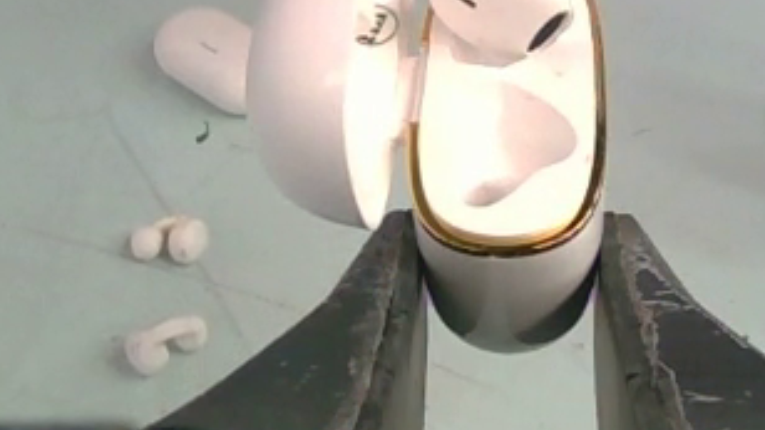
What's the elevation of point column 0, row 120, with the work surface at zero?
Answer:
Its height is 0.0 cm.
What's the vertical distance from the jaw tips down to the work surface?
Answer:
The drop is 21.8 cm.
